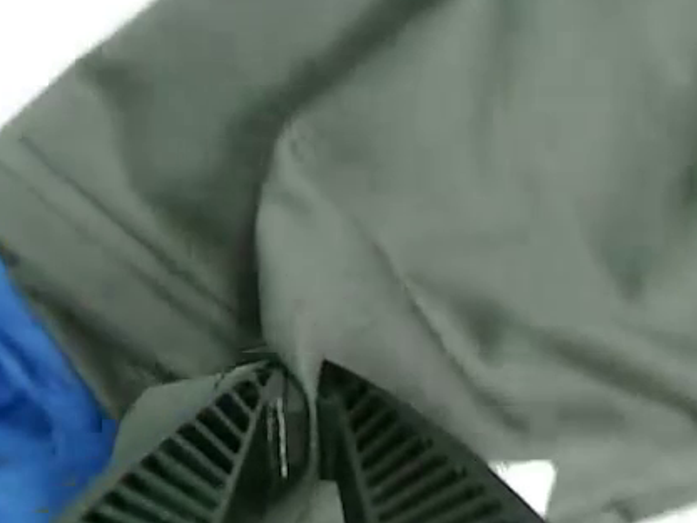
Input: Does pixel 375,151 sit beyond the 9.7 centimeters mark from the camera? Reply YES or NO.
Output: YES
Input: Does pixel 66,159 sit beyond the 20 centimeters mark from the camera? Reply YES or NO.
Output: NO
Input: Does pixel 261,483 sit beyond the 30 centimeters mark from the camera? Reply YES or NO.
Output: NO
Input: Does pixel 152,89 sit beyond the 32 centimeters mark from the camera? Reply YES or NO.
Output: NO
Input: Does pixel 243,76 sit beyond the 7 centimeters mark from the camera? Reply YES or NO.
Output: YES
